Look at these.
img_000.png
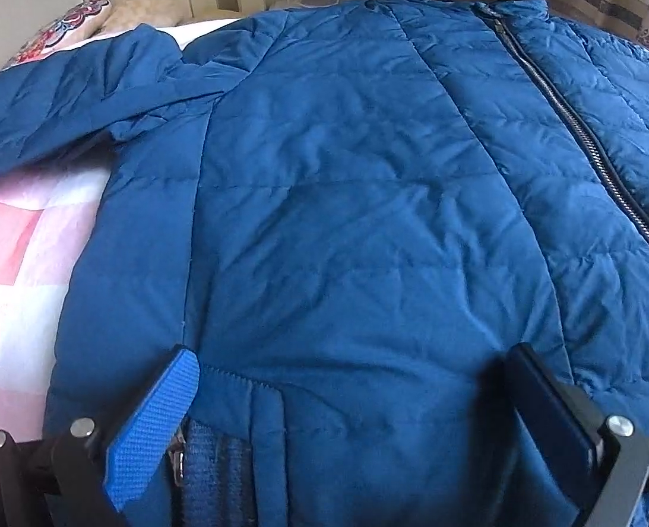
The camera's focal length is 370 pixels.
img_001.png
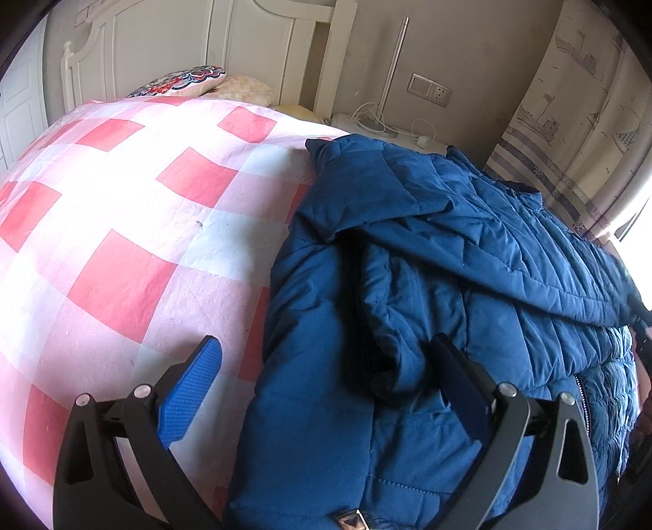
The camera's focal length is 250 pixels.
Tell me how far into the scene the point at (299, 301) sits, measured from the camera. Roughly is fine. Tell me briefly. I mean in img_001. About 4 inches.
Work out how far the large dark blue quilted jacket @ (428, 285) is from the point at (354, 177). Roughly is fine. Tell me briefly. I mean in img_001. I get 3 inches.
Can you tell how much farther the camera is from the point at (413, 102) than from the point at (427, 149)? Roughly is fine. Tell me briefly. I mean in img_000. Roughly 1 inch.
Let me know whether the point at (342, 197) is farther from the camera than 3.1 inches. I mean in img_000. Yes
